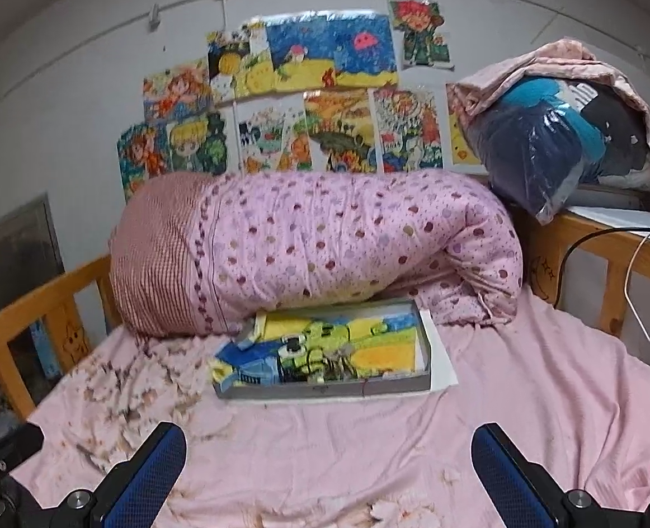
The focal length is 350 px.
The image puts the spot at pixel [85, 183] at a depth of 1.270 m.
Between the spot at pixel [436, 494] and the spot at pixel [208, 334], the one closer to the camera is the spot at pixel [436, 494].
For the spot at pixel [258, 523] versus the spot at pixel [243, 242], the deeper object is the spot at pixel [243, 242].
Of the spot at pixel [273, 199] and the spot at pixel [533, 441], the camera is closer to the spot at pixel [533, 441].
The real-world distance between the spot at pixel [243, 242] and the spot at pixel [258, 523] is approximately 0.542 m.
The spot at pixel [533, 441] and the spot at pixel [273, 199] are 0.672 m apart.
